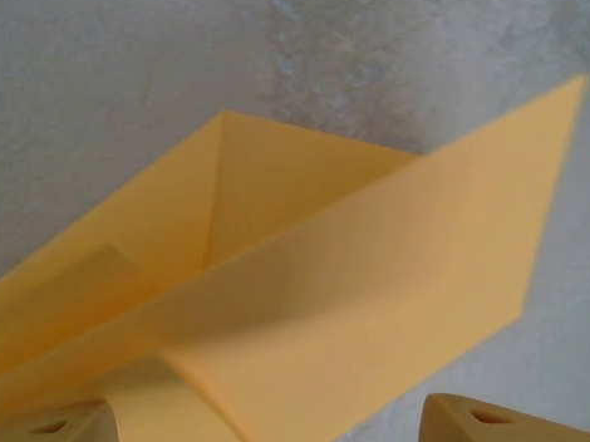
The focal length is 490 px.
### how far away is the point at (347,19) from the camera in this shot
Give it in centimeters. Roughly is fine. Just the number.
15

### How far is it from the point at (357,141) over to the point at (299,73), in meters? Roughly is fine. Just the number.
0.03

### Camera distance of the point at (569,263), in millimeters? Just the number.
242

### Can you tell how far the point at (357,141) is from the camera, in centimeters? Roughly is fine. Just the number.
16

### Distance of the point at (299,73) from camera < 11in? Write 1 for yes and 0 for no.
1

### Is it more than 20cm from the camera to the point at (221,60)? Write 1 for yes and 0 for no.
0

